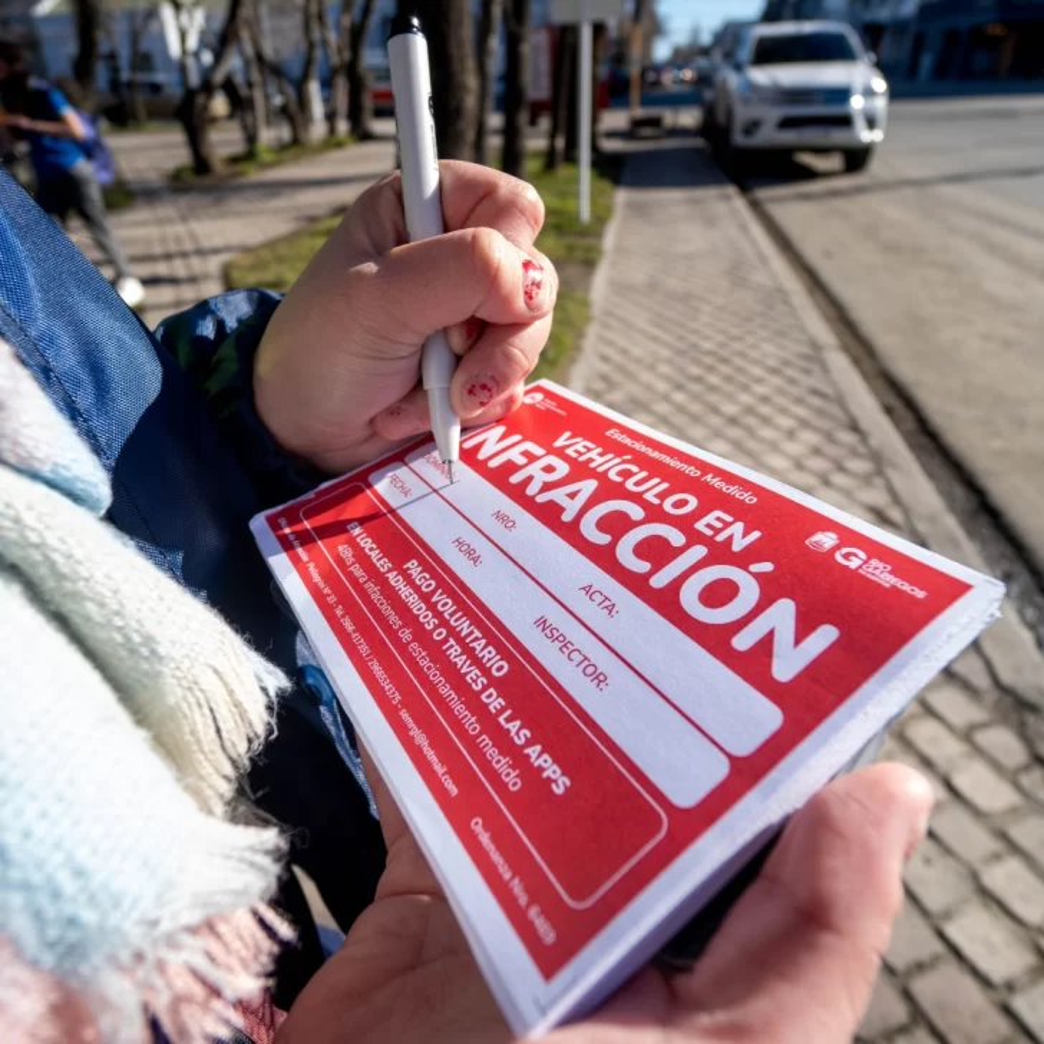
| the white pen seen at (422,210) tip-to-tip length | 13.2 cm |
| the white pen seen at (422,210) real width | 1.0 cm |
